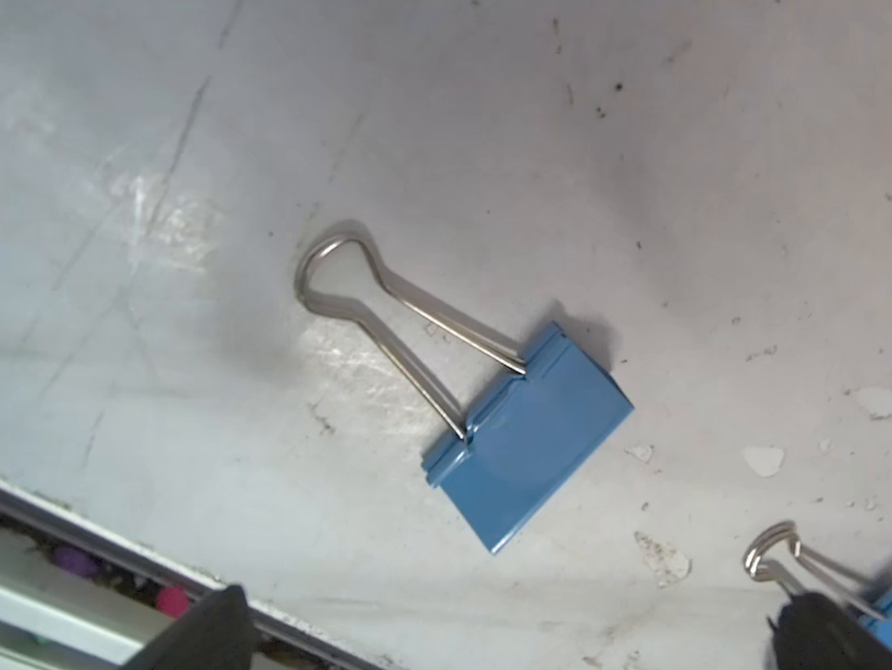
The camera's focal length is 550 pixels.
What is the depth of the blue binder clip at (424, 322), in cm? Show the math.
Physical size ≈ 7.9 cm
Edges: (344, 231), (564, 481)
Apparent size = sqrt((564 - 344)^2 + (481 - 231)^2) = 333 px
Distance from the camera = focal length * physical size / apparent size = 550 * 7.9 / 333 = 13.0 cm
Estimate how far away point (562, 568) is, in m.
0.178
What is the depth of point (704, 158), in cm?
13.6
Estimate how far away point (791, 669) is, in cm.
9.4
